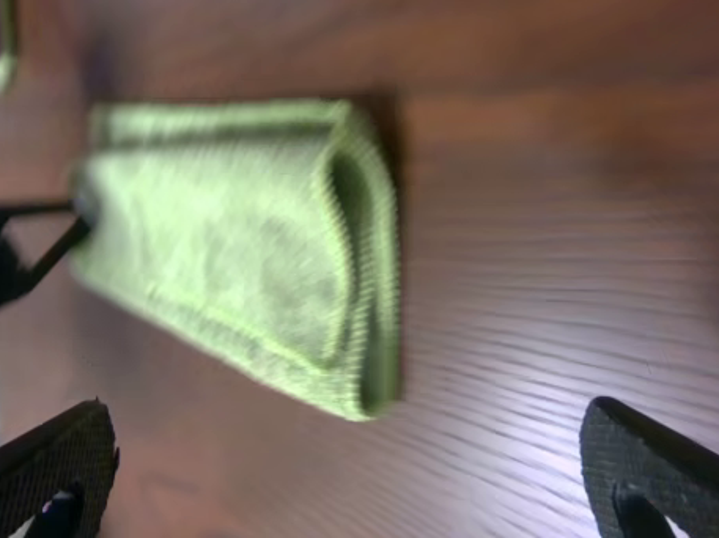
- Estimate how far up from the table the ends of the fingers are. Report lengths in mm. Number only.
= 66
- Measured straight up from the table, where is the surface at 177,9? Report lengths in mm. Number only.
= 0
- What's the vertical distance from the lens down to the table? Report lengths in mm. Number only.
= 127
